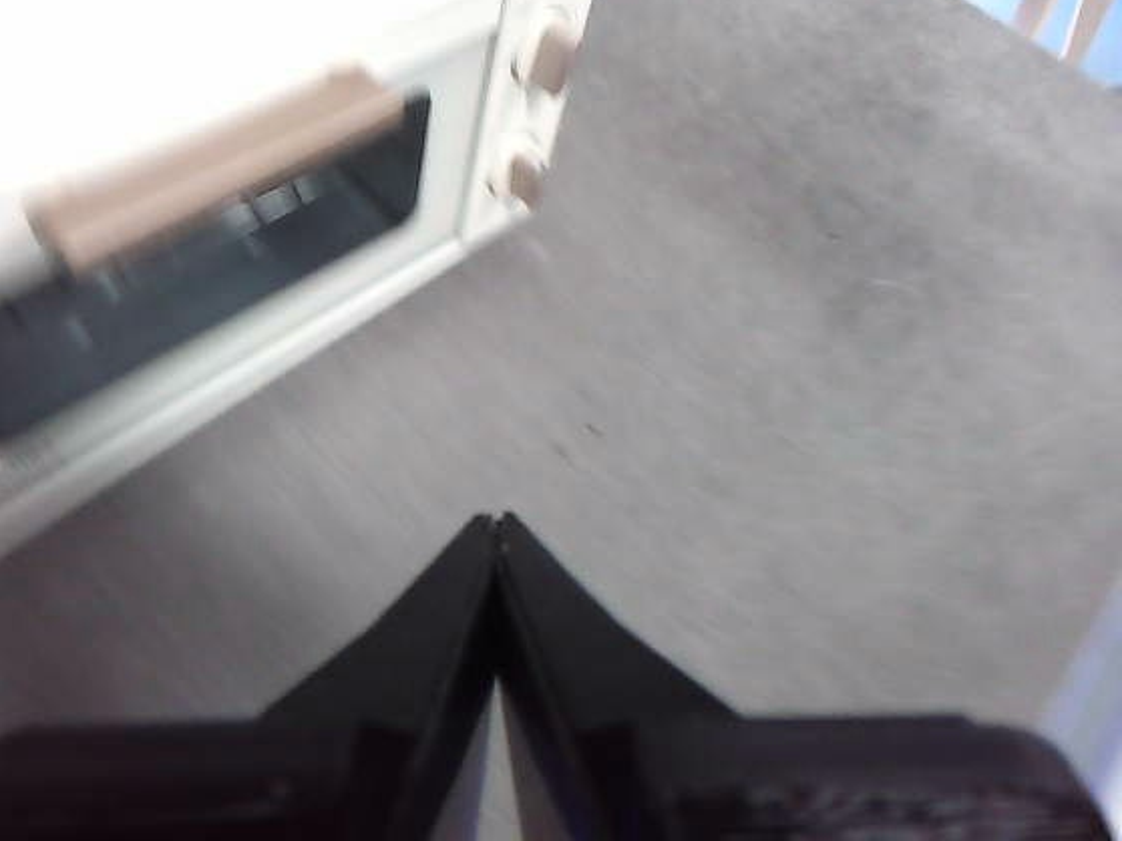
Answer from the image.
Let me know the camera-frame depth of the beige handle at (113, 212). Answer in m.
0.289 meters
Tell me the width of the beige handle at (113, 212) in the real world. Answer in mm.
24 millimeters
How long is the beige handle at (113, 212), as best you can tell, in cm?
13.6 centimeters
